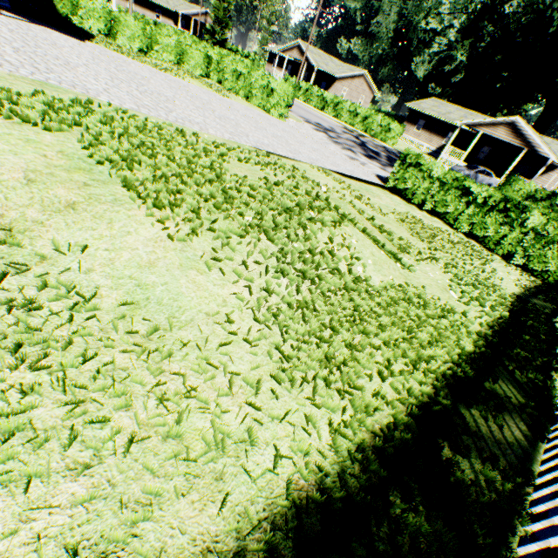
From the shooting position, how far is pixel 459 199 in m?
11.1

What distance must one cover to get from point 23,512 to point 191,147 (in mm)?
4310

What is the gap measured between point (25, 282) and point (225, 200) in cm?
198

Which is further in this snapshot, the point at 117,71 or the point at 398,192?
the point at 398,192

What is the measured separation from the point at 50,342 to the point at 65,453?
0.68 metres

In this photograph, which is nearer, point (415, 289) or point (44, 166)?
point (44, 166)

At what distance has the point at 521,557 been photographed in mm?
1672

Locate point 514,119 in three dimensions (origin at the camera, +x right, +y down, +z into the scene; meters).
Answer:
(24.63, -16.71, 29.14)

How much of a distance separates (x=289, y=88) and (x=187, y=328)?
66.8 feet

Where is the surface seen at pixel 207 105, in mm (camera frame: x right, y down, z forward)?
(-2786, -6702, 10805)

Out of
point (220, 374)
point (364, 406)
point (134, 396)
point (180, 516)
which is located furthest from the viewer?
point (364, 406)

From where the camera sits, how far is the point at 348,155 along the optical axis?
16.8 m

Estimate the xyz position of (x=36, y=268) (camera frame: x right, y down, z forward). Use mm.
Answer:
(-1780, -80, 2045)

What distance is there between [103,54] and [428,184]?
1425cm

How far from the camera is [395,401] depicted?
7.36 ft

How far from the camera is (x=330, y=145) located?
17.7 m

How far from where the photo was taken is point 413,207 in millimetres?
12305

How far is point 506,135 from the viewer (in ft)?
99.2

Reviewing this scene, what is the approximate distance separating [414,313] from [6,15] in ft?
48.8

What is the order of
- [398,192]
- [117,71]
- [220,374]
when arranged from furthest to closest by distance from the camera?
1. [398,192]
2. [117,71]
3. [220,374]

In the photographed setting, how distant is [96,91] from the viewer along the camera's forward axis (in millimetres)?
6078

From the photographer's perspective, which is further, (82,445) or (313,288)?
(313,288)

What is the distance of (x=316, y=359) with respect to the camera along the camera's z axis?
2.29m
